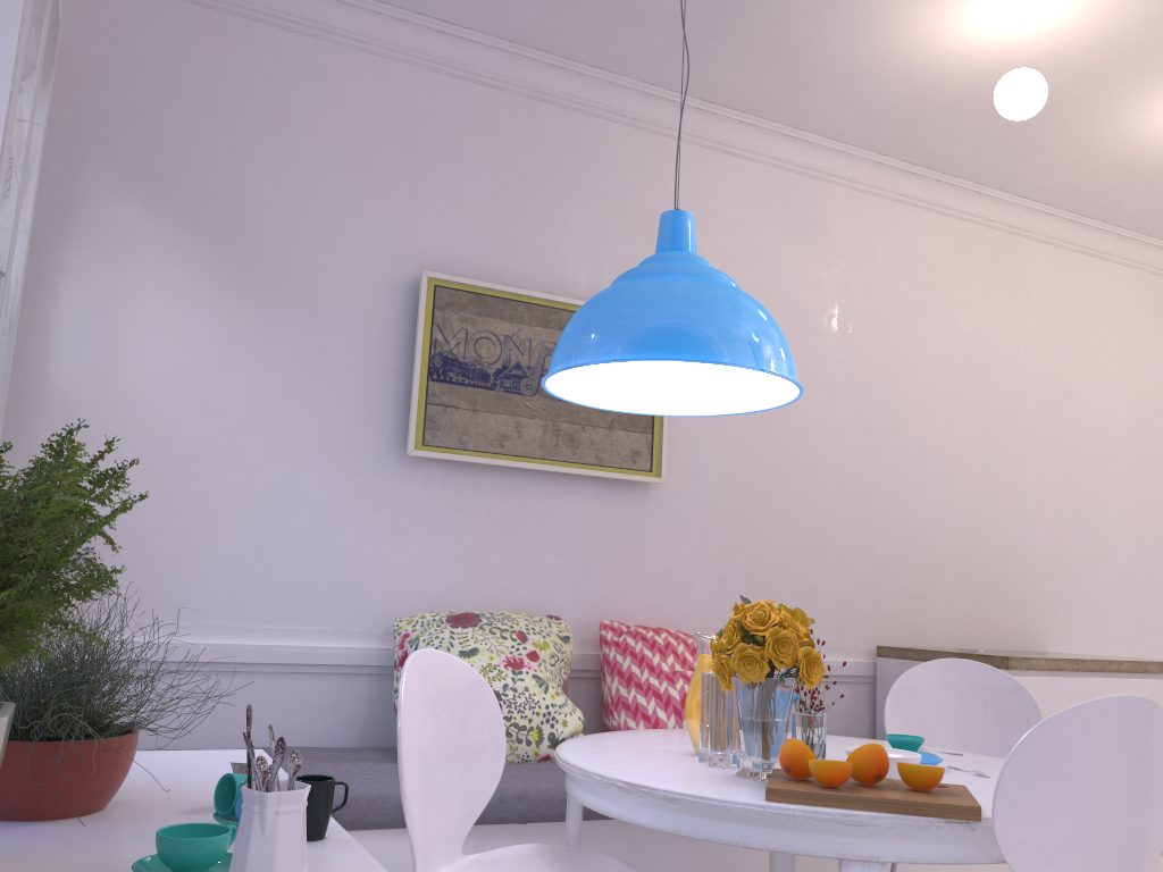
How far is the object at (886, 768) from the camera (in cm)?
203.5
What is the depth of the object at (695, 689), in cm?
222.7
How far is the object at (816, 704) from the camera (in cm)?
222.3
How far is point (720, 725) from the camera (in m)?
2.065
